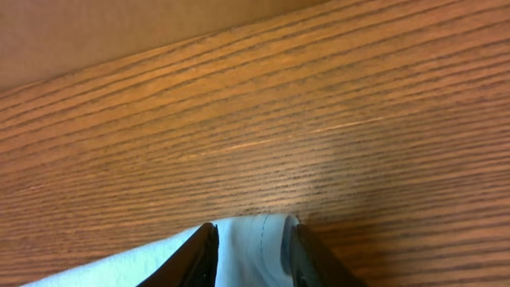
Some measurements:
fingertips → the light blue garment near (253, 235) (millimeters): 25
